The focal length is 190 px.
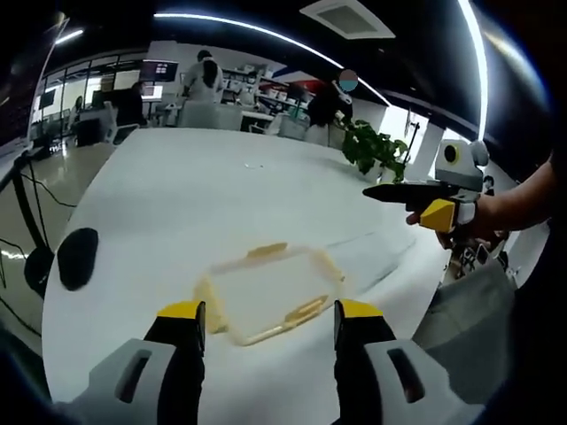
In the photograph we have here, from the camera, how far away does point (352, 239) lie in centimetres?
37.7

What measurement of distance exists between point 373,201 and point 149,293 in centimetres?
70.3

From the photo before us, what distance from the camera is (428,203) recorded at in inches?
8.13

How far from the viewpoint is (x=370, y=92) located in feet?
14.950

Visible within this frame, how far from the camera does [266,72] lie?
446.3 centimetres

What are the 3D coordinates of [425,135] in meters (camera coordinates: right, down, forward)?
(4.485, -2.386, 3.928)

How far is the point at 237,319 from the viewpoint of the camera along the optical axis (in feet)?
0.588

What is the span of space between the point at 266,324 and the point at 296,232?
0.192m

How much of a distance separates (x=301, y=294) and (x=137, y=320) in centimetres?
20.5

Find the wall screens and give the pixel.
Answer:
(158, 72)

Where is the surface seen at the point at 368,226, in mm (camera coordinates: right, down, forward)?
(239, 31, 450)

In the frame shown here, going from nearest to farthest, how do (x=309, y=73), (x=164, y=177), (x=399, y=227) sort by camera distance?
1. (x=164, y=177)
2. (x=399, y=227)
3. (x=309, y=73)

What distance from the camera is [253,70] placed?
431.6 cm

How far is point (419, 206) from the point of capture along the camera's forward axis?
0.216 m

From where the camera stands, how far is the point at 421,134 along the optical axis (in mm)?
4023

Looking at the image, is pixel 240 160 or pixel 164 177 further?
pixel 240 160

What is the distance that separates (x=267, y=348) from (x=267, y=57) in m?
6.247

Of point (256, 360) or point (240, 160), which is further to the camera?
point (240, 160)
